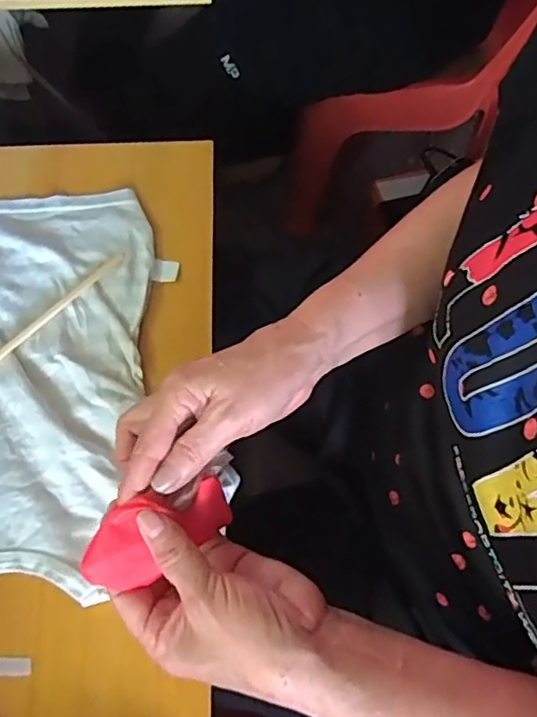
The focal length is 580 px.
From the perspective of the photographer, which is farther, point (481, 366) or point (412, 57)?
point (412, 57)

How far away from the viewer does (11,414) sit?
42.1 centimetres

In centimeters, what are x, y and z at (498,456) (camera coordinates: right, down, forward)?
(10.5, 4.3, 27.8)

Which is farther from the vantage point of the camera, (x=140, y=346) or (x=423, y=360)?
(x=140, y=346)

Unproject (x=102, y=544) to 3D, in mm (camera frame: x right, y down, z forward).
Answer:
(-90, 97, 316)

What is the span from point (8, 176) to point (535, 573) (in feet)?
1.609

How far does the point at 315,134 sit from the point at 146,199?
0.406m

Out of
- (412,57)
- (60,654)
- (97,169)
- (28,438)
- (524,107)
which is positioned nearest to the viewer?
(524,107)

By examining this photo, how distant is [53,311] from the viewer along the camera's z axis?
0.447 meters

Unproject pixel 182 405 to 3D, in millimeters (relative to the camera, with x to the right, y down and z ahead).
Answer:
(-50, 24, 332)

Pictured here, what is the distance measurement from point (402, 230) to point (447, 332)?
114 millimetres

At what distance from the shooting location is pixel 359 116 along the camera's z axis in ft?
2.607

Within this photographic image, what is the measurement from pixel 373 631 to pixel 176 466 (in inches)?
5.39

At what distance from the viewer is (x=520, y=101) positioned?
0.271m

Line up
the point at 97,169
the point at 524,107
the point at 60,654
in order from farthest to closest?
the point at 97,169, the point at 60,654, the point at 524,107

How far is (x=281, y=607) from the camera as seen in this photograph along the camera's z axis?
0.311 metres

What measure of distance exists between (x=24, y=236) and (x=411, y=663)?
409 millimetres

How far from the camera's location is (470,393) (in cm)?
28.9

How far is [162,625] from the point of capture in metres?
0.320

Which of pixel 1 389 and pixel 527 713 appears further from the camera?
pixel 1 389

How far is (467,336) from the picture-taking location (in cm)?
29.3

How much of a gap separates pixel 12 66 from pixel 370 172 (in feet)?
2.127

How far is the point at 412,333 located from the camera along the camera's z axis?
40.3cm
